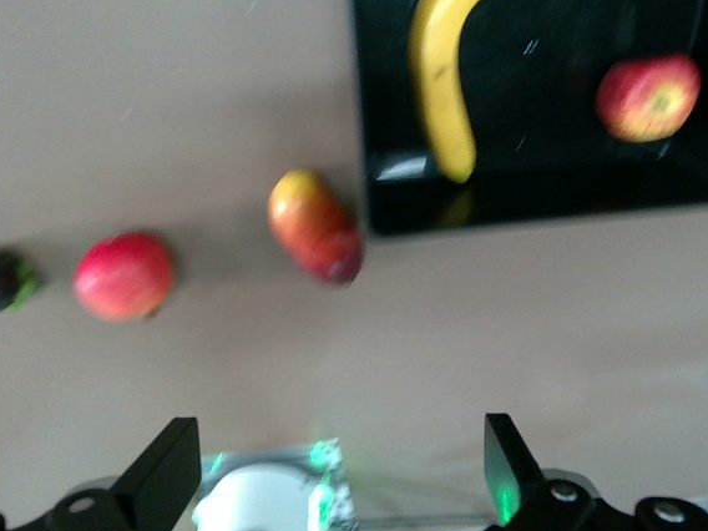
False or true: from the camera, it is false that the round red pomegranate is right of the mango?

true

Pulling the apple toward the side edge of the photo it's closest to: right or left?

right

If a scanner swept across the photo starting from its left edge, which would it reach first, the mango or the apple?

the mango

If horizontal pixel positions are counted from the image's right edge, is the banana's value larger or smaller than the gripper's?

smaller

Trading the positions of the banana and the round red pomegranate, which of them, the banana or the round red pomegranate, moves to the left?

the banana

